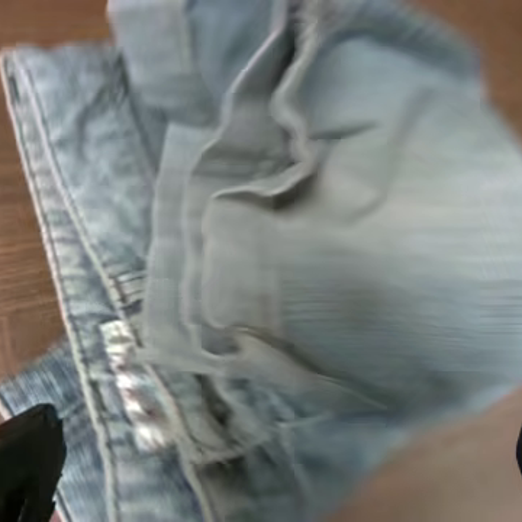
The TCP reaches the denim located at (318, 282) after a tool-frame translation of 1 cm to the right, 3 cm down and 11 cm forward.
